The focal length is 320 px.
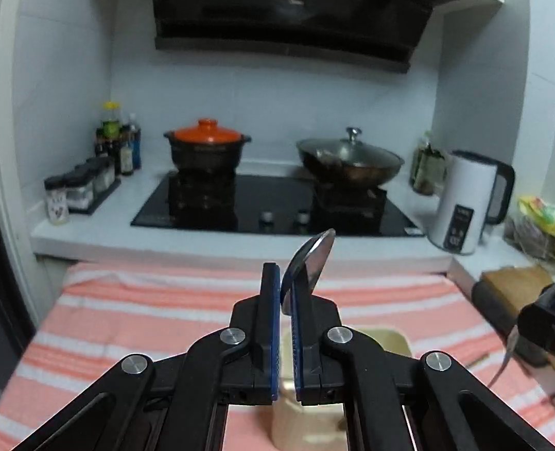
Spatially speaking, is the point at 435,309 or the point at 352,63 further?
the point at 352,63

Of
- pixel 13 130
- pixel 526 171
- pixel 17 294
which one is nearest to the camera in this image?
pixel 13 130

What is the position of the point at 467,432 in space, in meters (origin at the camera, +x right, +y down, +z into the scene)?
(0.039, 0.045, 0.047)

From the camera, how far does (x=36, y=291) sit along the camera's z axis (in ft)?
2.00

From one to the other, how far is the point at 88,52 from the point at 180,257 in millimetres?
707

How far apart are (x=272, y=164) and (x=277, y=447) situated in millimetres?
974

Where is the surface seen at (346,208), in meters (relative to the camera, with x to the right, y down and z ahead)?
(0.197, -0.048, 0.892)

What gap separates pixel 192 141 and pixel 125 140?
0.36 m

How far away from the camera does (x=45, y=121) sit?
60.2 centimetres

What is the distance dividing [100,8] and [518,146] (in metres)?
1.35

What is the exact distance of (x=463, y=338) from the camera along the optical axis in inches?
20.03

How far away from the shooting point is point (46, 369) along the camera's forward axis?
0.36 m

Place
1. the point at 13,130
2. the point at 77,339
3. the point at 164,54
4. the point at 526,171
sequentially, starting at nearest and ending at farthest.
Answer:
the point at 77,339 < the point at 13,130 < the point at 526,171 < the point at 164,54

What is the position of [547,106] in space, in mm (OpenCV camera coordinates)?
(806, -326, 640)

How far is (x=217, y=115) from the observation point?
106.9 centimetres

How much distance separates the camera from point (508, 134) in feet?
2.36

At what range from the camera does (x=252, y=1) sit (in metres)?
0.76

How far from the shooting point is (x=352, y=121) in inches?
44.14

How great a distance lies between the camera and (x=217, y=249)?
0.65m

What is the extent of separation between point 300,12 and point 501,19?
65.1cm

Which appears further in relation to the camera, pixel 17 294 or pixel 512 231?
pixel 512 231

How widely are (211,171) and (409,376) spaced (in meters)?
0.81

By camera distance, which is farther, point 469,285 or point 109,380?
point 469,285
